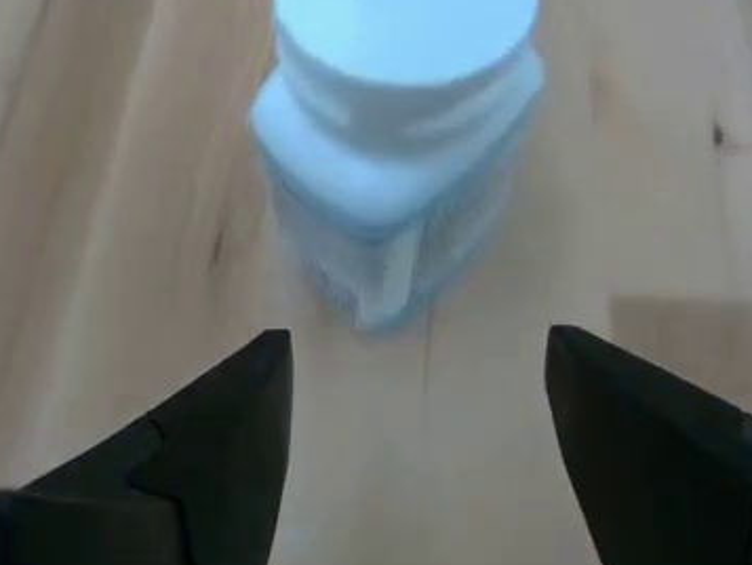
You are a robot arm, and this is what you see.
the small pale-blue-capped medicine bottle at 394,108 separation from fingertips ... 0.041 m
